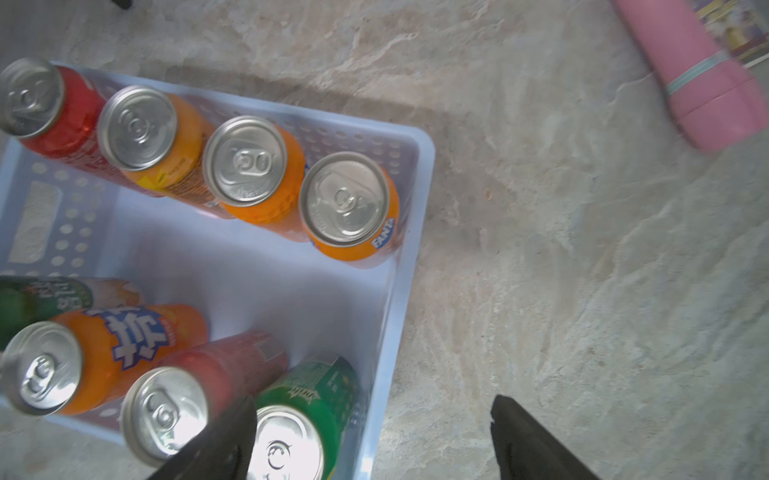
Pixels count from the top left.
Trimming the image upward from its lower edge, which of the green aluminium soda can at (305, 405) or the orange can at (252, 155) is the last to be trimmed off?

the orange can

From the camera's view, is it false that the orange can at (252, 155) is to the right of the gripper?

yes

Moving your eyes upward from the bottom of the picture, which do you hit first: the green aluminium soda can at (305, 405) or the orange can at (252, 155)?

the green aluminium soda can

